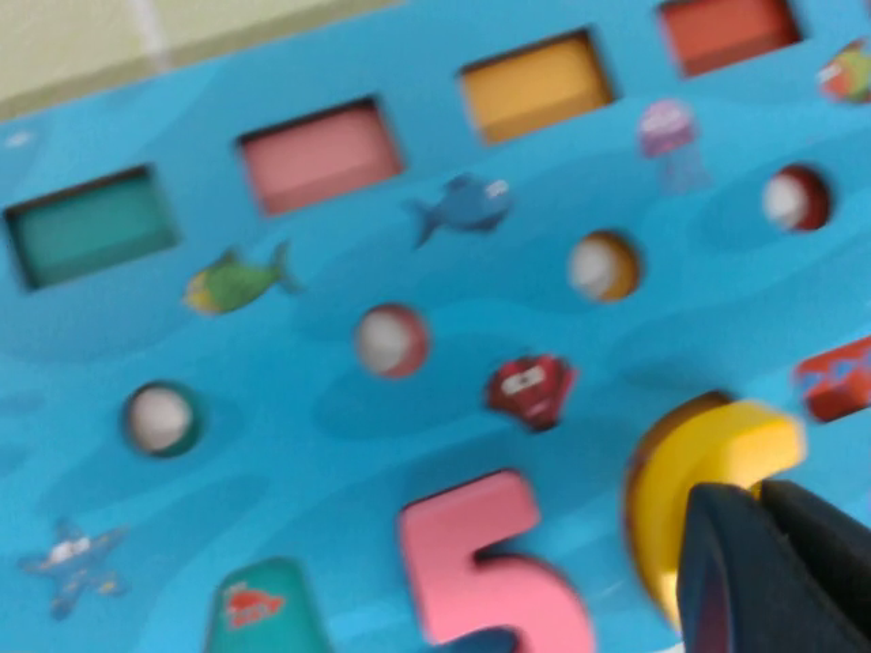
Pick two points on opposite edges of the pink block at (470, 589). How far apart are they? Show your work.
Real size ≈ 2.2 cm
Endpoints: (418, 609), (542, 563)
Size in the image = √((542 - 418)² + (609 - 563)²) = 132 px
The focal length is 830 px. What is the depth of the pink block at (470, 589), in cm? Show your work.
Distance = focal length · real size / size in the image = 830 · 2.2 / 132 = 13.8 cm
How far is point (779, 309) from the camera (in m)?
0.14
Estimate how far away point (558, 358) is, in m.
0.14
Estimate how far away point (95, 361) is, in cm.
13.1
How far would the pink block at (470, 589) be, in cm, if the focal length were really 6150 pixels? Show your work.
Distance = focal length · real size / size in the image = 6150 · 2.2 / 132 = 102.5 cm
